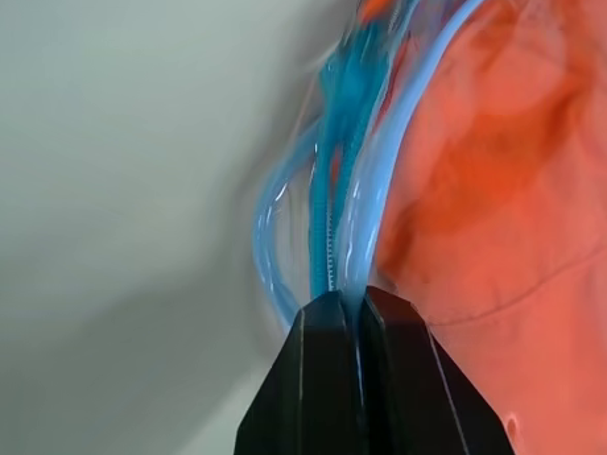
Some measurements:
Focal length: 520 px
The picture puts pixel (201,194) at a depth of 12.7 centimeters.
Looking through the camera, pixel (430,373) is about 6.7 centimeters away.
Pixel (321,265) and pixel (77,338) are 5.3 centimeters apart.
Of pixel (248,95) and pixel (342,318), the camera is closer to pixel (342,318).
